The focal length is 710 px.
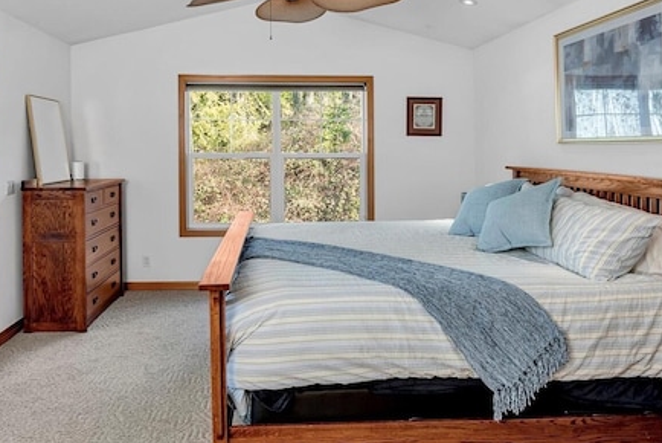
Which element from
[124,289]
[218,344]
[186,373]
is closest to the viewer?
[218,344]

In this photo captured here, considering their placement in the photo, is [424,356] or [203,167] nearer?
[424,356]

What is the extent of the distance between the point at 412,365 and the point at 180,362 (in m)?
2.08

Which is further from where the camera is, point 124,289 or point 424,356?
point 124,289

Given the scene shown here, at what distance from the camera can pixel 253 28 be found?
648 centimetres

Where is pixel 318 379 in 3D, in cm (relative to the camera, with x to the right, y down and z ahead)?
(-5, 56, 253)

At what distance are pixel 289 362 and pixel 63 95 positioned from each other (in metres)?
4.51

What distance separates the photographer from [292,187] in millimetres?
6735

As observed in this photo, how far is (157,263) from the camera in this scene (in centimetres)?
655

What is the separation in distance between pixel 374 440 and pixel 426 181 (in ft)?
14.3

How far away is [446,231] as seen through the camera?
4.65 meters

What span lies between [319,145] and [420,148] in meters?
0.94

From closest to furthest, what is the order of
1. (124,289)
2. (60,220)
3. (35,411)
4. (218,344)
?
(218,344)
(35,411)
(60,220)
(124,289)

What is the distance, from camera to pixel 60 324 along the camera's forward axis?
4.94 metres

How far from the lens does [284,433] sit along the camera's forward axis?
253cm

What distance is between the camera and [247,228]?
162 inches

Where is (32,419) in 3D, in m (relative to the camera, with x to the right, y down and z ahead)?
(-1.40, 0.93, 3.26)

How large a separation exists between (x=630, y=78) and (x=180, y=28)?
4001mm

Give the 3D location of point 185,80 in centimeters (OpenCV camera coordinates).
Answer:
(-132, -128, 647)

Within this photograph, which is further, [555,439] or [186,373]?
[186,373]

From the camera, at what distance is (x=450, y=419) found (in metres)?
2.66

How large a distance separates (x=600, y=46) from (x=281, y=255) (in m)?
2.29

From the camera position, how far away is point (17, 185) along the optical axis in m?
4.94
